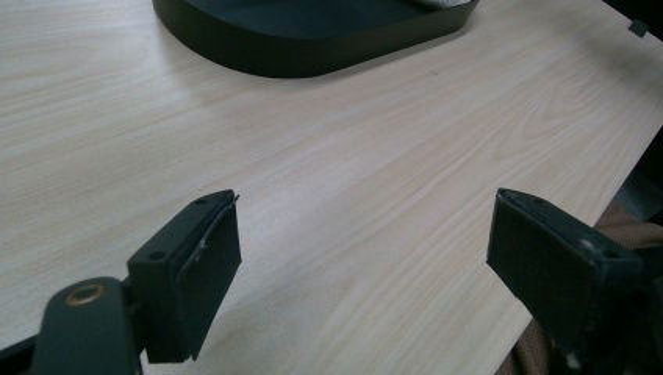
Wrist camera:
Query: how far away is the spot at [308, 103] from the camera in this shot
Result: approx. 8.1 inches
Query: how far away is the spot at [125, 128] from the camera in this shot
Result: approx. 6.4 inches
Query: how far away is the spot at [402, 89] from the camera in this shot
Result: approx. 9.4 inches
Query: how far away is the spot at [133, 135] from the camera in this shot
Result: approx. 6.4 inches
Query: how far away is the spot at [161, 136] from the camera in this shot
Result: approx. 6.6 inches
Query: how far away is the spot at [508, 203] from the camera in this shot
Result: approx. 3.5 inches
